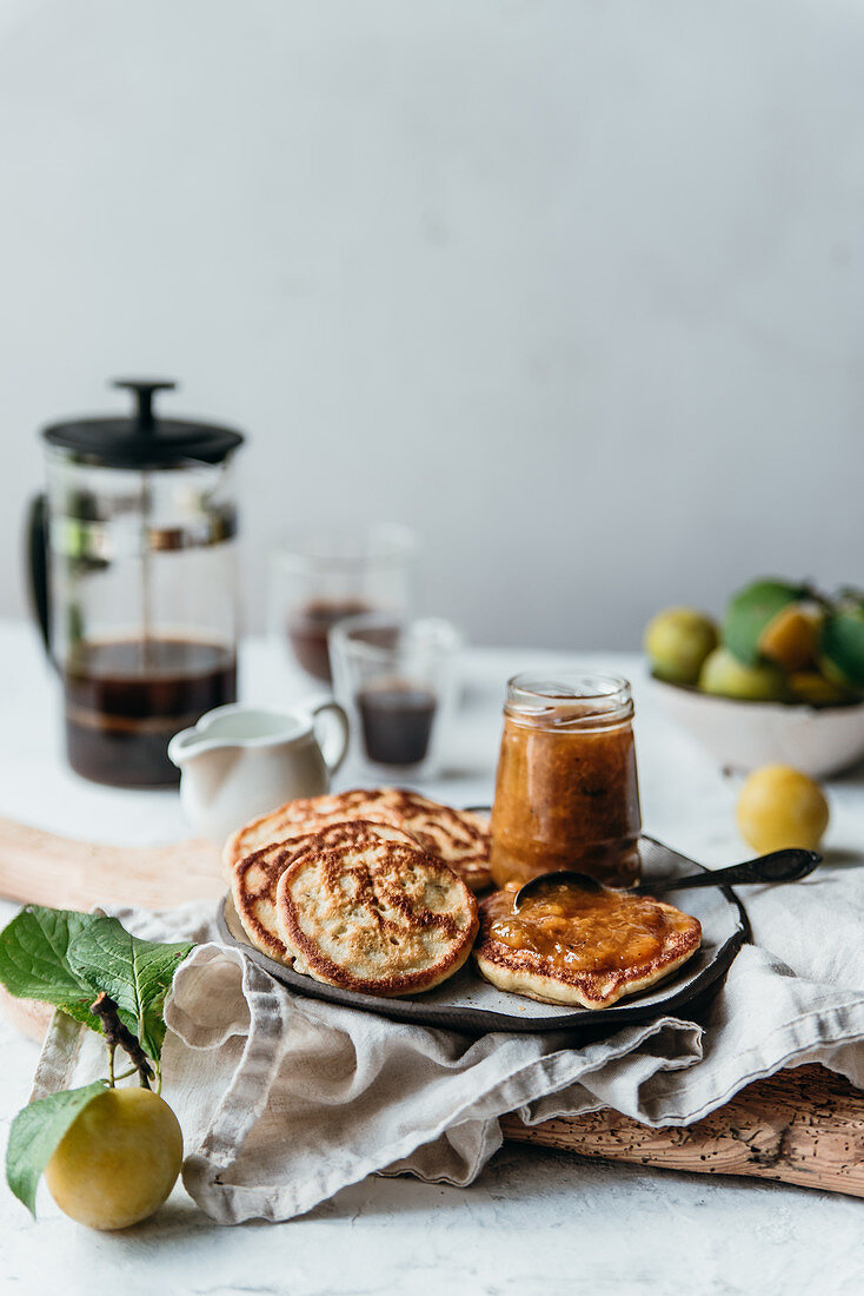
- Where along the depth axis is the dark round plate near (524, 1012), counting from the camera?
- Somewhere near 83.3 cm.
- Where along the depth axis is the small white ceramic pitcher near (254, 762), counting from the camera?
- Somewhere near 106.2 cm.
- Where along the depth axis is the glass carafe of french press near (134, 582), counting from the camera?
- Somewhere near 121.1 cm.
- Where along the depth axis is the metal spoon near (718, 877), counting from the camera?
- Somewhere near 93.8 cm.
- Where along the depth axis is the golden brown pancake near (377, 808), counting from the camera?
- Somewhere near 99.2 cm.
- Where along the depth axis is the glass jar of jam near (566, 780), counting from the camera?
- Somewhere near 94.0 cm.
